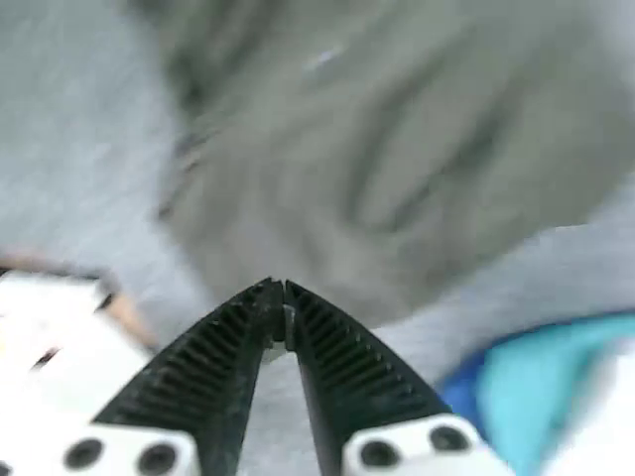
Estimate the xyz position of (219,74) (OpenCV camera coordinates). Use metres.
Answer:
(-0.039, -0.066, 0.190)

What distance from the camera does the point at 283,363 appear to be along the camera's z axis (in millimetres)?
262

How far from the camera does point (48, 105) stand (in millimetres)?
200

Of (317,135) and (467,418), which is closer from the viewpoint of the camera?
(317,135)

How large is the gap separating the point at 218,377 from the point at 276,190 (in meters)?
0.128

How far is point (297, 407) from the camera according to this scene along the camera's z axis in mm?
276

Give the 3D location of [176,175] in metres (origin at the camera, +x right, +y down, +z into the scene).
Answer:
(-0.064, -0.027, 0.212)

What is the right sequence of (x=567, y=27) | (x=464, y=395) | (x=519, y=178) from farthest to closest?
(x=464, y=395)
(x=519, y=178)
(x=567, y=27)

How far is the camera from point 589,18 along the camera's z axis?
173 mm

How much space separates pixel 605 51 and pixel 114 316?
0.868ft

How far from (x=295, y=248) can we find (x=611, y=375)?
0.505 feet

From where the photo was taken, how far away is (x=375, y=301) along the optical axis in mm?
240

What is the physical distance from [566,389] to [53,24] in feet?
0.901

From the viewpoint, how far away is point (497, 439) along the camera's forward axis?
0.225 m

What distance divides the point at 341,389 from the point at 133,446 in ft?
0.130

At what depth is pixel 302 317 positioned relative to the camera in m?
0.119

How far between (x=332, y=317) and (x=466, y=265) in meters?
0.131

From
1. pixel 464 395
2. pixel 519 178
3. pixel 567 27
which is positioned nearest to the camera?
pixel 567 27

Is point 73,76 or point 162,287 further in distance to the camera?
point 162,287

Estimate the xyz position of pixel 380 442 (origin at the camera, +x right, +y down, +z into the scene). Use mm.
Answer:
(12, 35, 76)

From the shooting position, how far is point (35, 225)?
0.749 ft

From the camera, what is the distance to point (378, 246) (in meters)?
0.224
